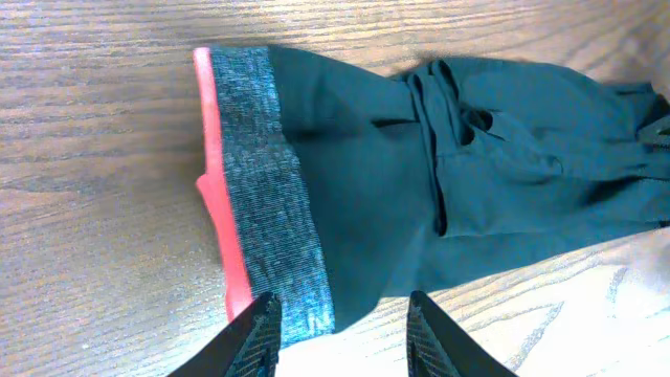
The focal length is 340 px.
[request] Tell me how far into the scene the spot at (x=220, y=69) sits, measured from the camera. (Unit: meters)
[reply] roughly 0.216 m
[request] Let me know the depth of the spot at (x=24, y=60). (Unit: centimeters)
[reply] roughly 20.5 cm
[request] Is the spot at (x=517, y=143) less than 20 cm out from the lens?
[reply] no
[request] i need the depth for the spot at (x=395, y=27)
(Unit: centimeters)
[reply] roughly 29.1 cm
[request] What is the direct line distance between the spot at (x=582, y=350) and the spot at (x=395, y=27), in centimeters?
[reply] roughly 31.5 cm
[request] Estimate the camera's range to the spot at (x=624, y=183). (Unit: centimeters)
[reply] roughly 31.6 cm
